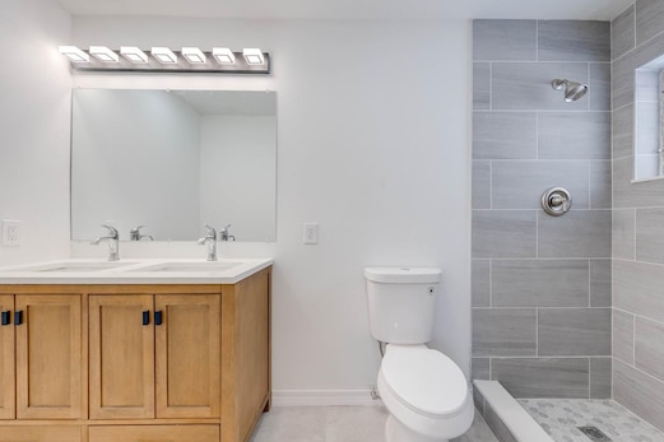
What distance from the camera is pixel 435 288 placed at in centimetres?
171

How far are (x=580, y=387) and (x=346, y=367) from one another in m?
1.32

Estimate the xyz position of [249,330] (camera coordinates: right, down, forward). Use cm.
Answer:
(-36, 48, 151)

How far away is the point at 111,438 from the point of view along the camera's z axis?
133 centimetres

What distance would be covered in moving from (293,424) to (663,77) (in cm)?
260

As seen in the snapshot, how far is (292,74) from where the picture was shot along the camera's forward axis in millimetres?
1930

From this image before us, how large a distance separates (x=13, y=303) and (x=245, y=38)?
161 centimetres

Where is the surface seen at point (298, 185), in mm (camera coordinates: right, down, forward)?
(-177, -199, 1921)

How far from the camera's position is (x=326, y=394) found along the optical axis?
189cm

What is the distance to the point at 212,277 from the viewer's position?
1298 millimetres

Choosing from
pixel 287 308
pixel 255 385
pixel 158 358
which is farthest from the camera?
pixel 287 308

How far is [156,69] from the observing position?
77.6 inches

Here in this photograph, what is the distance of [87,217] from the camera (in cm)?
199

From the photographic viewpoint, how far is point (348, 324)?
74.7 inches

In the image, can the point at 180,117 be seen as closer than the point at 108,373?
No

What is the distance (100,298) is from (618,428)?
235cm

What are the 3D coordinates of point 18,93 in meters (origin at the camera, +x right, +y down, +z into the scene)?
(-1.46, -0.60, 1.72)

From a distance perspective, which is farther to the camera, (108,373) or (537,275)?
(537,275)

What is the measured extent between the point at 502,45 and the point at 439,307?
1.52 meters

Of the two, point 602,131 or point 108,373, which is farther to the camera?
point 602,131

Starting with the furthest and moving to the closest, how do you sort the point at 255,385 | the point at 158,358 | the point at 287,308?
the point at 287,308, the point at 255,385, the point at 158,358

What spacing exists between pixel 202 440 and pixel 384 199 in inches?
53.9

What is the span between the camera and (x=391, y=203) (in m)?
1.89
